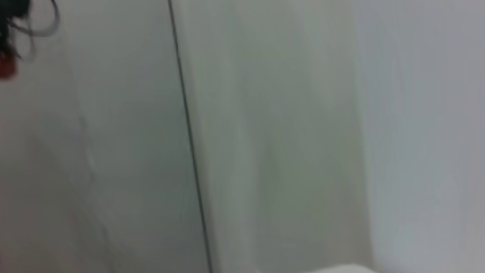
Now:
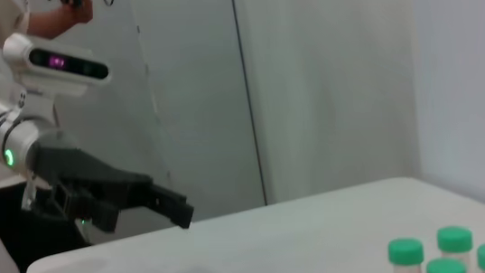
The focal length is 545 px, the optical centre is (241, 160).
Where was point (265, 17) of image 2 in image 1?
[209, 75]
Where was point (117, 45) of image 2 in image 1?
[51, 100]
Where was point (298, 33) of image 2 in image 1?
[242, 94]
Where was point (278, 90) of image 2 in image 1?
[223, 152]
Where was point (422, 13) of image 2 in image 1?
[371, 81]
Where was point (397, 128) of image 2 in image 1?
[347, 203]
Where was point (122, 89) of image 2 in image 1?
[55, 146]
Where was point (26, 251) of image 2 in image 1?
out of view
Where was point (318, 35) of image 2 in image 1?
[263, 97]
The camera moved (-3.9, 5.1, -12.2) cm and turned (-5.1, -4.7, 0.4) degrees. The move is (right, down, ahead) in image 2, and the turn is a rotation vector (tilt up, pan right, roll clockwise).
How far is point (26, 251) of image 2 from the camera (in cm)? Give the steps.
Match in image 1: out of view, so can't triangulate
Depth ≈ 149.5 cm
